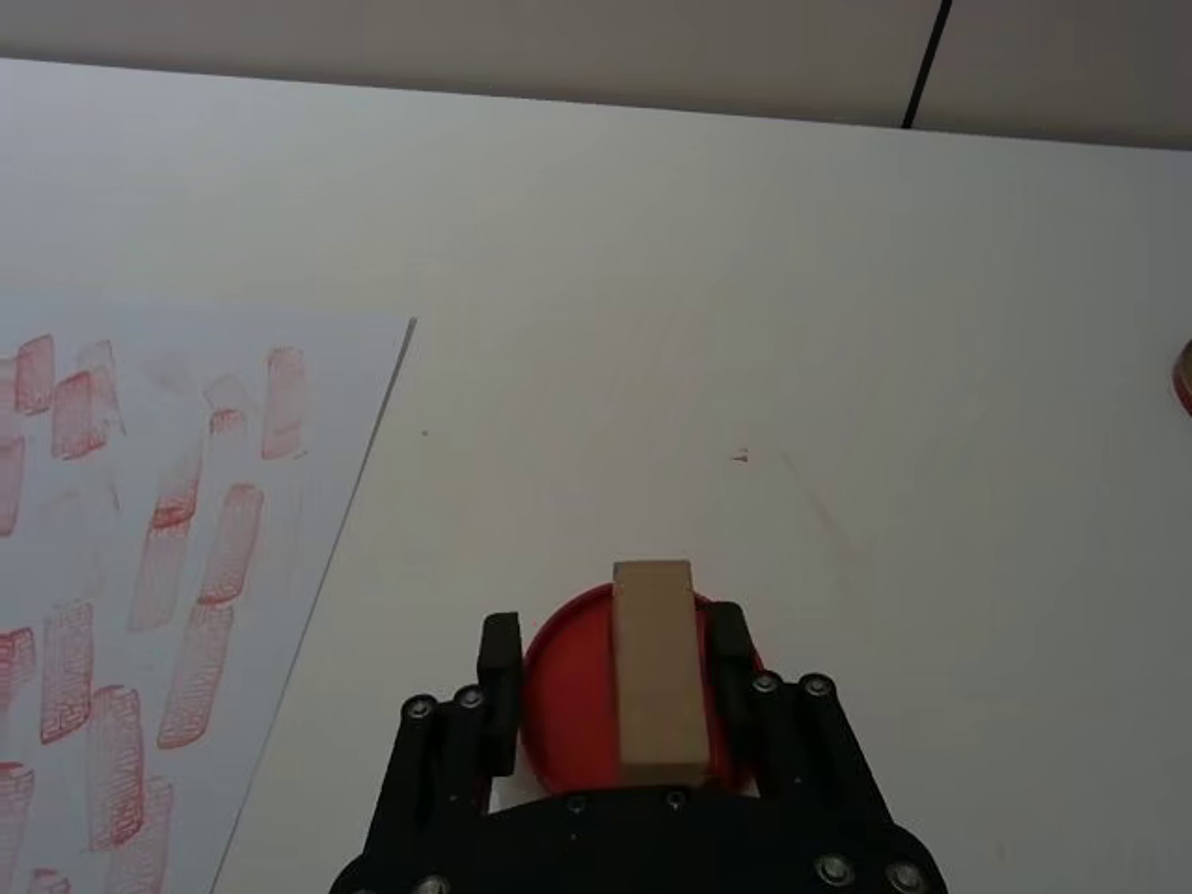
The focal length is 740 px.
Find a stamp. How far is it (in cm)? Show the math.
Position in the image: (656, 673)
Edges: (616, 675), (701, 669)
Size in pixels = √((701 − 616)² + (675 − 669)²) = 85 px
Real size ≈ 1.8 cm
Depth = focal length × real size / size in pixels = 740 × 1.8 / 85 = 15.7 cm
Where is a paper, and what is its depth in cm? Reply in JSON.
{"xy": [168, 561], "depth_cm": 22.1}
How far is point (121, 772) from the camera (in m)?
0.19
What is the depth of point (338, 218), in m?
0.31
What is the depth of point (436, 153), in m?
0.33
